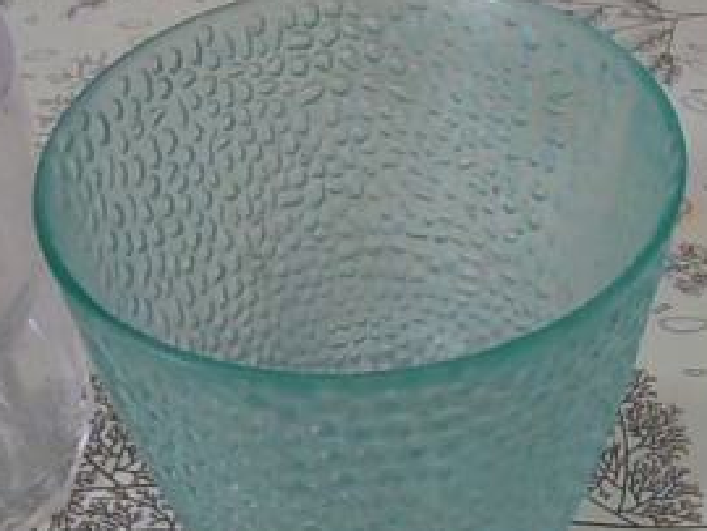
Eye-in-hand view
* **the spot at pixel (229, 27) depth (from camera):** 148 millimeters.
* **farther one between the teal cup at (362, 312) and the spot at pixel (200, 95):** The teal cup at (362, 312).
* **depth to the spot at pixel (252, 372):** 99 millimeters.
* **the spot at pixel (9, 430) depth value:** 179 millimeters.
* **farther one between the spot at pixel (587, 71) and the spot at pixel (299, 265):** The spot at pixel (299, 265).
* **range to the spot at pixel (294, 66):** 155 millimeters.
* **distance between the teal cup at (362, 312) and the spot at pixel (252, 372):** 83 millimeters.
